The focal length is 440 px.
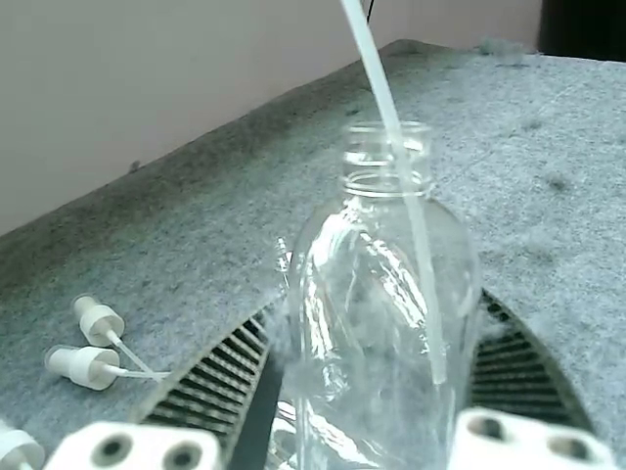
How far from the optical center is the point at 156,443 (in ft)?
0.252

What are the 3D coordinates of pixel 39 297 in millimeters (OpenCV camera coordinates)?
(-208, 48, 337)

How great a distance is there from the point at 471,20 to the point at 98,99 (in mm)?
711

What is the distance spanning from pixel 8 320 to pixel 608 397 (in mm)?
378

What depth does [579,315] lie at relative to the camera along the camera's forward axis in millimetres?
250

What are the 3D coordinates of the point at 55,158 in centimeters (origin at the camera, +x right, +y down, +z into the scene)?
(-24.9, -7.4, 42.8)

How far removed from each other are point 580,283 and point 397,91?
0.355m

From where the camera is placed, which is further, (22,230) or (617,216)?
(22,230)

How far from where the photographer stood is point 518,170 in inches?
14.63

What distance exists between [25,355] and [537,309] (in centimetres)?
32.2

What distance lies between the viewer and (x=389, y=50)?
2.241ft

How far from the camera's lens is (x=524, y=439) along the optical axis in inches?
2.88

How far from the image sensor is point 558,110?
1.476 ft

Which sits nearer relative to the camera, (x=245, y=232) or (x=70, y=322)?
(x=70, y=322)

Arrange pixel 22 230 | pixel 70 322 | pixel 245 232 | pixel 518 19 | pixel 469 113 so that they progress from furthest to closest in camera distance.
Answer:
pixel 518 19 → pixel 469 113 → pixel 22 230 → pixel 245 232 → pixel 70 322

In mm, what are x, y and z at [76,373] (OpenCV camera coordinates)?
(-134, 79, 251)

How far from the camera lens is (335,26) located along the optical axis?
0.621m

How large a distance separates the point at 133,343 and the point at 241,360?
0.680 ft

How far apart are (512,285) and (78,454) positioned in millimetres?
259

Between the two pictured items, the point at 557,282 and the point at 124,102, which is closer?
the point at 557,282

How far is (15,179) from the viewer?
41.1cm

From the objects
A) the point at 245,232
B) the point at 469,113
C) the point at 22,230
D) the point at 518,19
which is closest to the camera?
the point at 245,232

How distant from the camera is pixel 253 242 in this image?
0.349 metres
